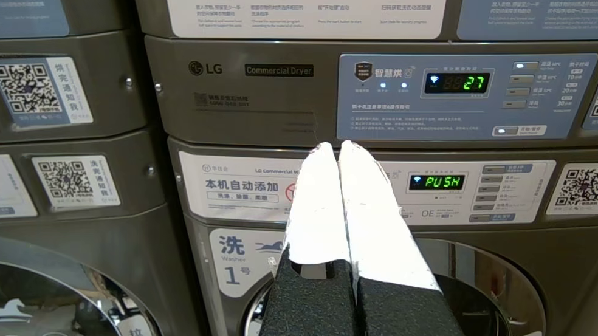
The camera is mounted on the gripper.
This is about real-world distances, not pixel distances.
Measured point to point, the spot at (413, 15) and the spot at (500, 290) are 46.2 centimetres apart.
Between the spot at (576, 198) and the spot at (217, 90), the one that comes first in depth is the spot at (217, 90).
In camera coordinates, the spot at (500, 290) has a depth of 61.9 centimetres.
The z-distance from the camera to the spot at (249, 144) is 49.4 centimetres.
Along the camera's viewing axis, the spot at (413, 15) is 39.4 centimetres out.
